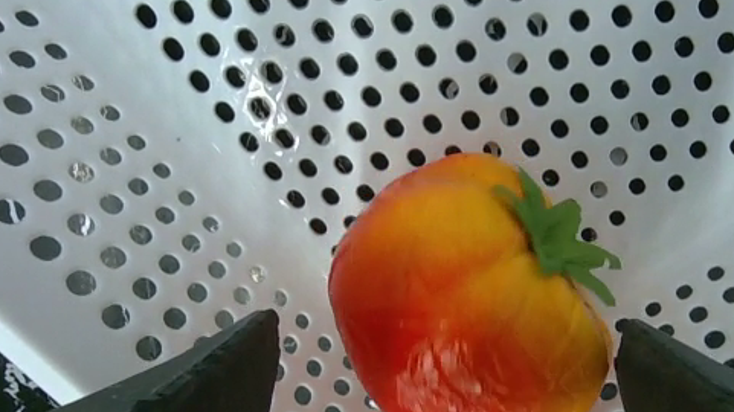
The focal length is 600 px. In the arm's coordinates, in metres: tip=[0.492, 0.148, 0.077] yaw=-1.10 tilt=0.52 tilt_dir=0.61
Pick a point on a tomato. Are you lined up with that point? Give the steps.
Tomato: pixel (478, 344)
Where the gripper would land: (441, 330)
Error right in the picture ≈ 0.009 m
Error up in the picture ≈ 0.004 m
Picture right, in the arm's axes = (cos(yaw), sin(yaw)) = (cos(-1.10), sin(-1.10)) = (0.454, -0.891)
Picture up, in the arm's axes = (-sin(yaw), cos(yaw)) = (0.891, 0.454)
Move = error right × picture right + error up × picture up = 0.009 × (0.454, -0.891) + 0.004 × (0.891, 0.454) = (0.008, -0.006) m
New position = tip + move = (0.492, 0.148) + (0.008, -0.006) = (0.500, 0.142) m
Length of the move = √(0.008² + (-0.006)²) = 0.010 m
Lined up (within 0.02 m)? 0.010 < 0.02, so yes
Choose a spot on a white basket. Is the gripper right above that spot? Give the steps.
White basket: pixel (153, 193)
Where the gripper would land: (441, 330)
Error right in the picture ≈ -0.089 m
Error up in the picture ≈ 0.026 m
Picture right, in the arm's axes = (cos(yaw), sin(yaw)) = (cos(-1.10), sin(-1.10)) = (0.454, -0.891)
Picture up, in the arm's axes = (-sin(yaw), cos(yaw)) = (0.891, 0.454)
Move = error right × picture right + error up × picture up = -0.089 × (0.454, -0.891) + 0.026 × (0.891, 0.454) = (-0.017, 0.091) m
New position = tip + move = (0.492, 0.148) + (-0.017, 0.091) = (0.475, 0.239) m
Length of the move = √((-0.017)² + 0.091²) = 0.093 m
Lined up (within 0.02 m)? 0.093 ≥ 0.02, so no
